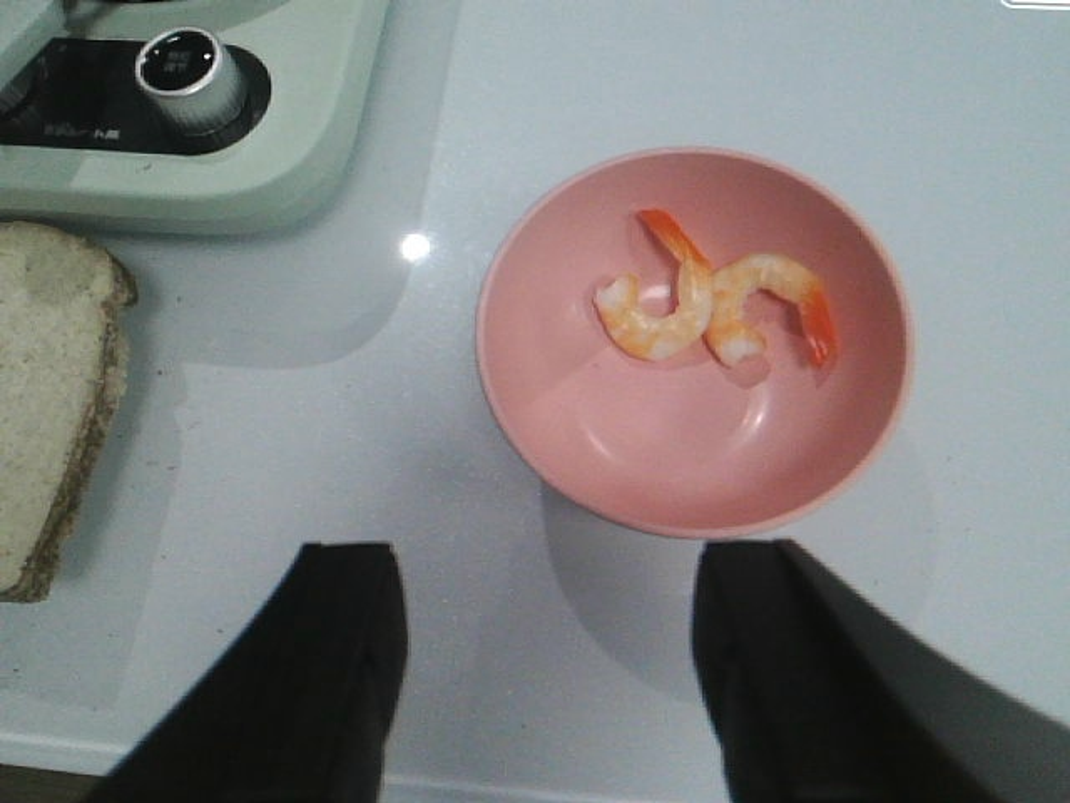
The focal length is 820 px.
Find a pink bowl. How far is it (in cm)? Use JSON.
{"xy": [686, 447], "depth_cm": 29.3}
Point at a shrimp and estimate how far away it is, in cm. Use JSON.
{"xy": [647, 335], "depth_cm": 30.0}
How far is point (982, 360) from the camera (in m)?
0.311
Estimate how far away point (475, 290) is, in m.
0.337
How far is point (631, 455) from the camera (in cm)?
29.3
